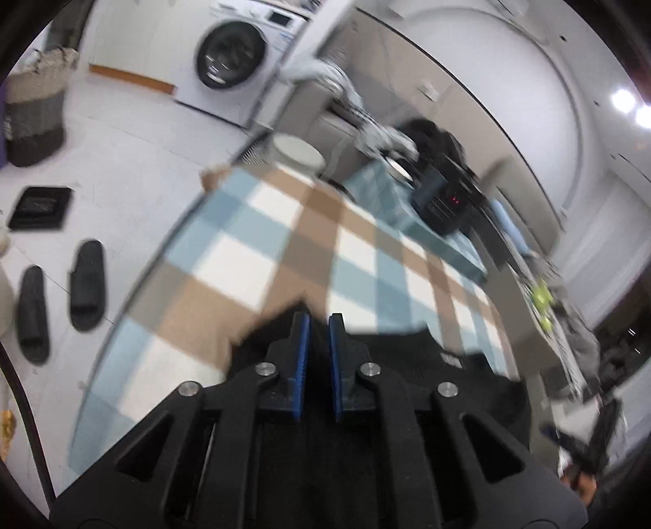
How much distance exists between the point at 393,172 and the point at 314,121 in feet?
1.701

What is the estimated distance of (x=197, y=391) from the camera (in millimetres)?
62

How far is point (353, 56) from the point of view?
1.310 m

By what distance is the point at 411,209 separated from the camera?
0.902m

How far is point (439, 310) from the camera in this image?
14.61 inches

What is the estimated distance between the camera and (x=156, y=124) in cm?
101.1

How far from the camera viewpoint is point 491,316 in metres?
0.490

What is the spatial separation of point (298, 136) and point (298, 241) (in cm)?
118.0

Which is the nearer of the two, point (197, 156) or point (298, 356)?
point (298, 356)

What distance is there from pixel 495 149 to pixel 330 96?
1.966 m

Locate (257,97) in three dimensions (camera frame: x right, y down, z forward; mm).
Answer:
(-363, -982, 1271)

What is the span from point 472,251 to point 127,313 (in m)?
1.303

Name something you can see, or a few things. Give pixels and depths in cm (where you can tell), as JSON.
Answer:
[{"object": "washing machine", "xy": [236, 61], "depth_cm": 111.8}, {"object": "woven basket", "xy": [32, 114]}, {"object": "black garment", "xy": [407, 358], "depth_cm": 24.5}]

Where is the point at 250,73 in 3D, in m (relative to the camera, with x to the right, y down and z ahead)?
(-0.386, -1.068, 1.122)

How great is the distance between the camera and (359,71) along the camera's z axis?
155.8 cm

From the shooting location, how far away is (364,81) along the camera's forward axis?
1.603m

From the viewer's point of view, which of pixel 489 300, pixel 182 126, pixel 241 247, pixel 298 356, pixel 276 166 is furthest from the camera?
pixel 182 126

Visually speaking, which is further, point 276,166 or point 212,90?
point 212,90
